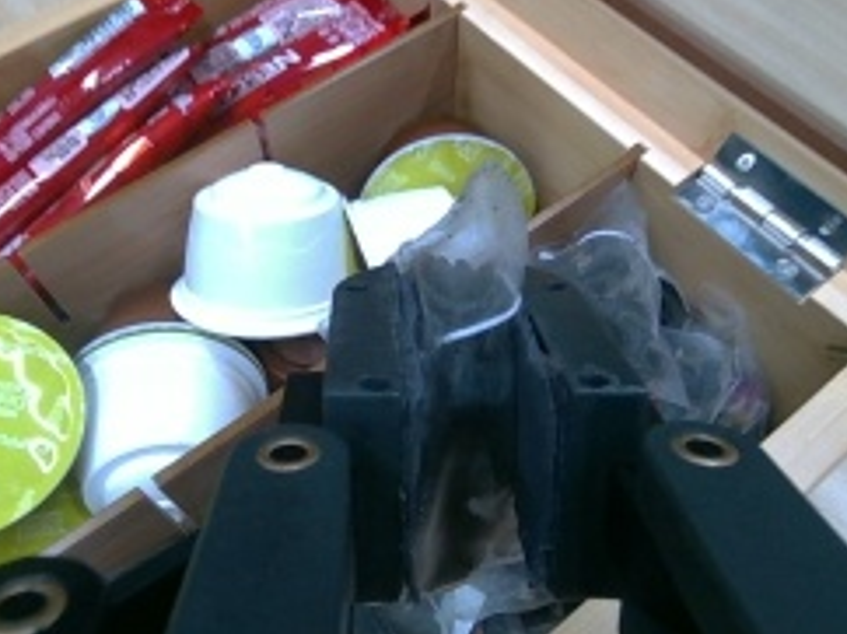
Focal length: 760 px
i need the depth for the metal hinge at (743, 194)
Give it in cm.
Roughly 18.1 cm.
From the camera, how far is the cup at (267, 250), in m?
It's 0.182 m away.
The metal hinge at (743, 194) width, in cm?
Just about 2.1 cm.
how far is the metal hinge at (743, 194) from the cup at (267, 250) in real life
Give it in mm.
They're about 114 mm apart.
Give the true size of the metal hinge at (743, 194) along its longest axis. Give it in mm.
36 mm end to end.
